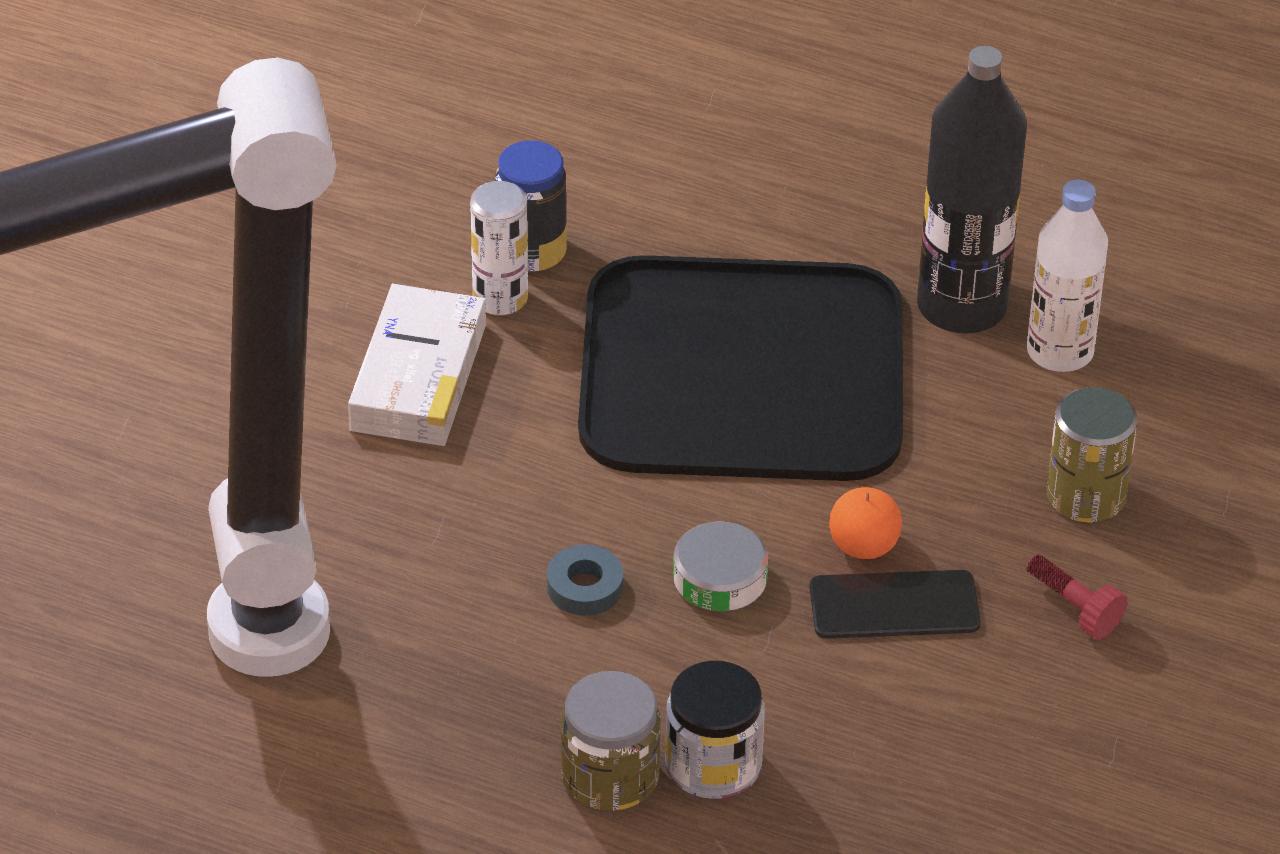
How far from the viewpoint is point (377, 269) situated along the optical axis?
404.7 cm

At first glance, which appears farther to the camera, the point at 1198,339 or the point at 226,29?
the point at 226,29

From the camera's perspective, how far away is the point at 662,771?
3.615m

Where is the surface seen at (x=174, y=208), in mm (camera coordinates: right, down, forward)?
(-458, -215, 4104)

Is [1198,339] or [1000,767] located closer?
[1000,767]

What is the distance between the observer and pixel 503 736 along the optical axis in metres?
3.640

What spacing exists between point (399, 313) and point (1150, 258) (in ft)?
2.420

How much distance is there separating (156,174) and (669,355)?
2.671 feet

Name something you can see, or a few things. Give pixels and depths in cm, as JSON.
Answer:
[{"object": "bolt", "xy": [1091, 604], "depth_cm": 369.9}]

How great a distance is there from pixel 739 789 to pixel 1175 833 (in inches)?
14.77

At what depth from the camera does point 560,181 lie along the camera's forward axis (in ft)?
13.077

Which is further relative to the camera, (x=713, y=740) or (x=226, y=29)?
(x=226, y=29)

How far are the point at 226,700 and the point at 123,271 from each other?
0.559 metres

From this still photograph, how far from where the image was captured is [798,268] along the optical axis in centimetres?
404.3

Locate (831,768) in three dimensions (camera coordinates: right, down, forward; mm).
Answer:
(166, 296, 3620)

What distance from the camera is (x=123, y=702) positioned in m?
3.662

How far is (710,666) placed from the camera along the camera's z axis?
3573mm

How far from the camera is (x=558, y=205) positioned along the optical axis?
3995 mm
